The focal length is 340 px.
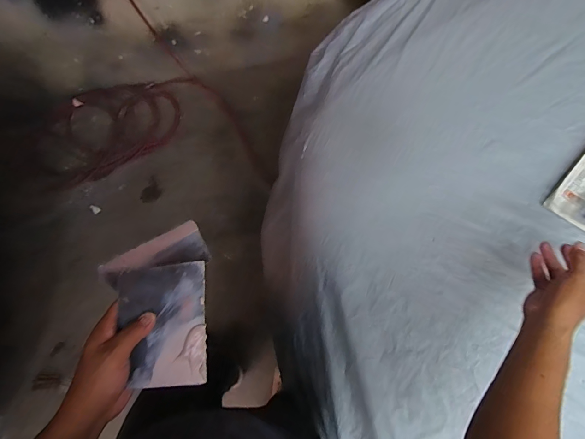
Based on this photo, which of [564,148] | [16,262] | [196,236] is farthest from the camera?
[16,262]

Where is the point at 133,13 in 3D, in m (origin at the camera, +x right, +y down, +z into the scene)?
(-0.653, -0.848, 1.415)

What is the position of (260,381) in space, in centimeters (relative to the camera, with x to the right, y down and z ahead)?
(-12.9, 65.1, 138.1)

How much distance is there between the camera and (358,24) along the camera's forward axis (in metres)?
0.92

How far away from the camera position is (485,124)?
699mm

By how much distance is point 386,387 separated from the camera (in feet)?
2.09

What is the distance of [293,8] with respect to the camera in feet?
4.92

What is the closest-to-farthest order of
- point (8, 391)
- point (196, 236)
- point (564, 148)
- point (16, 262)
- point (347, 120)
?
point (196, 236) < point (564, 148) < point (347, 120) < point (8, 391) < point (16, 262)

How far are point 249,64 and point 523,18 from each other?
1259 millimetres

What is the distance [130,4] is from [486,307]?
1601mm

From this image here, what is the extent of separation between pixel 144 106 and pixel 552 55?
1.74 metres

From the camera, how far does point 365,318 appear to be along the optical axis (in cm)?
67.3

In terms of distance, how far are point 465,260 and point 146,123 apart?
1.65 m

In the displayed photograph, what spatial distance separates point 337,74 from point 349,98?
0.11 meters

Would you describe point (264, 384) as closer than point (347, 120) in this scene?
No

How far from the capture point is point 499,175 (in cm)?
65.9

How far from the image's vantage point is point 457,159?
69.1cm

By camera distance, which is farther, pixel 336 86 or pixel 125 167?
pixel 125 167

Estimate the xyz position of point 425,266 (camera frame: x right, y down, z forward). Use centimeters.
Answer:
(25.4, 8.9, 65.7)

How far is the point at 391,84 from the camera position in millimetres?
790

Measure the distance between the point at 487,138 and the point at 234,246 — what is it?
1126 mm

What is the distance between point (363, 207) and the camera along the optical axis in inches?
29.04

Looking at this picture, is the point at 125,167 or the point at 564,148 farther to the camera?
the point at 125,167
